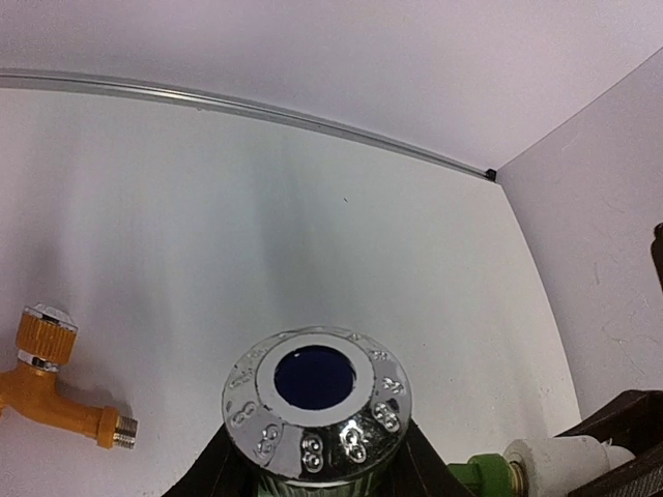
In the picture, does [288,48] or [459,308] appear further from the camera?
[459,308]

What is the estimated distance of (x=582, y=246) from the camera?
569 millimetres

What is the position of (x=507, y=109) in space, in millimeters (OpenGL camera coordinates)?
(324, 234, -533)

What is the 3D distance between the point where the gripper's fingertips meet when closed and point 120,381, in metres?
0.175

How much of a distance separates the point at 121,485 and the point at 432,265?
1.304 ft

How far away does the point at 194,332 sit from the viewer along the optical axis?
0.793ft

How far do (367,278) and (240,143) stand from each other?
0.191 meters

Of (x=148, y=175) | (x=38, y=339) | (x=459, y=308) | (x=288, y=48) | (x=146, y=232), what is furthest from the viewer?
(x=459, y=308)

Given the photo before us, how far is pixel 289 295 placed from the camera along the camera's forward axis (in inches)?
11.81

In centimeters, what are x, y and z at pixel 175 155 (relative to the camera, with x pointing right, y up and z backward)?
(-13.6, 8.0, -30.0)

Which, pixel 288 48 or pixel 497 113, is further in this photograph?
pixel 497 113

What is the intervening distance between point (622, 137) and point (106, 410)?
0.845m

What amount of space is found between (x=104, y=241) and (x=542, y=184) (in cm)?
76.3

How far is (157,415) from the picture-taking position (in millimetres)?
199

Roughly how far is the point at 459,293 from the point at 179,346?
34.8cm

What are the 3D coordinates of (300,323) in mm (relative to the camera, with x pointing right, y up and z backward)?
(-18, -69, -294)

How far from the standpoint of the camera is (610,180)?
521 millimetres

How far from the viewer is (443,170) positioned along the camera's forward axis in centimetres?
57.1

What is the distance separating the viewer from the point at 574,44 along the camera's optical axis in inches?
15.58

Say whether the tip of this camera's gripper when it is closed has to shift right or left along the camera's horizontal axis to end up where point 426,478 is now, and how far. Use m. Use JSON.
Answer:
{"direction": "right", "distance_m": 0.021}

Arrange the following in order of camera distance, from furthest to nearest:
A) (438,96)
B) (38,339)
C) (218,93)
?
(438,96) > (218,93) > (38,339)

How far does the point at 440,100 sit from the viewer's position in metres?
0.491

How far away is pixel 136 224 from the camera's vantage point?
0.252m

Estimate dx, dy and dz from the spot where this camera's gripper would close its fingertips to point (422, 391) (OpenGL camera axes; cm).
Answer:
(10.1, -10.1, -23.5)

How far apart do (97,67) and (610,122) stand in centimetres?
85.0

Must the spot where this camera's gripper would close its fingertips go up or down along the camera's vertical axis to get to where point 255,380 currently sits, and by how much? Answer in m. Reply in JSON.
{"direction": "up", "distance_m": 0.025}

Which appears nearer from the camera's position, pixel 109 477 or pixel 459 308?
pixel 109 477
